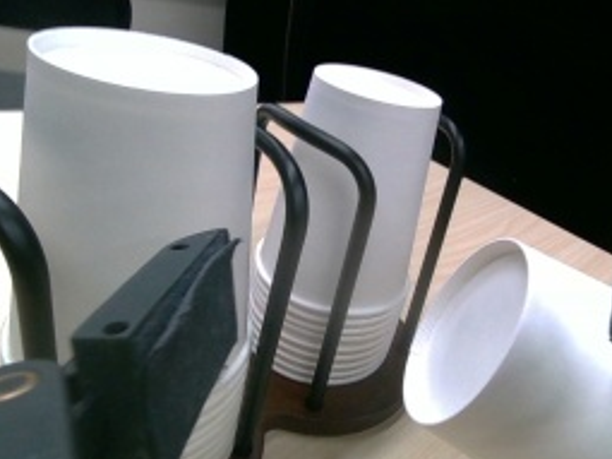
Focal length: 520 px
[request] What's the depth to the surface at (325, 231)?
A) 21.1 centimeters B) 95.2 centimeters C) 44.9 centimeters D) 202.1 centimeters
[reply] A)
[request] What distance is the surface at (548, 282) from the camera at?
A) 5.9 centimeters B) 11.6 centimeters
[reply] B)
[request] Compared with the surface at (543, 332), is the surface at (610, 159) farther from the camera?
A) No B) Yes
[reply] B)
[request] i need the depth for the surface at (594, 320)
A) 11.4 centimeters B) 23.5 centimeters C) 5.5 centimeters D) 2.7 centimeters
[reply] A)
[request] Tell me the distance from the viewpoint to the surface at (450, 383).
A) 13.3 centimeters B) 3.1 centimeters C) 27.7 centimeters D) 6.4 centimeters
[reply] A)
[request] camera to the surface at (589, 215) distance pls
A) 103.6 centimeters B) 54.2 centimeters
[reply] A)
